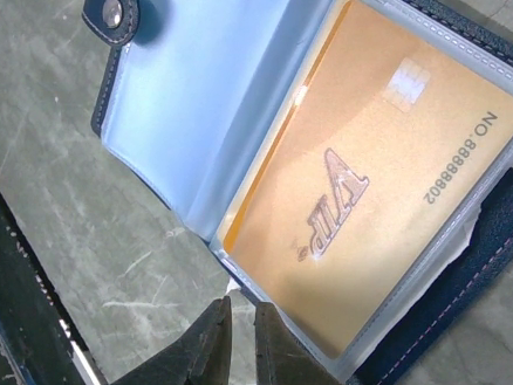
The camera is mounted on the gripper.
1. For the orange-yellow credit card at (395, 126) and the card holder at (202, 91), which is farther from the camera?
The card holder
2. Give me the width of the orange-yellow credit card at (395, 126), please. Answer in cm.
Roughly 5.5 cm
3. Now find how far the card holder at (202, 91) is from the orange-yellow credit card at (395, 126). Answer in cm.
Roughly 6.7 cm
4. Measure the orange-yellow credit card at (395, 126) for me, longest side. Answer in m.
Roughly 0.085 m
